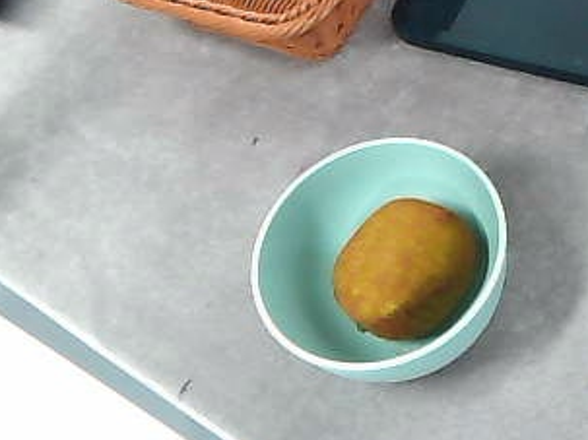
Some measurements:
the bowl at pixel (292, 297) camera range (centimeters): 42.4
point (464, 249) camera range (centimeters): 40.5
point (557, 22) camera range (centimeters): 49.1
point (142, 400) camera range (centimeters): 47.8
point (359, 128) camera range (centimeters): 51.3
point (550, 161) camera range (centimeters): 45.2
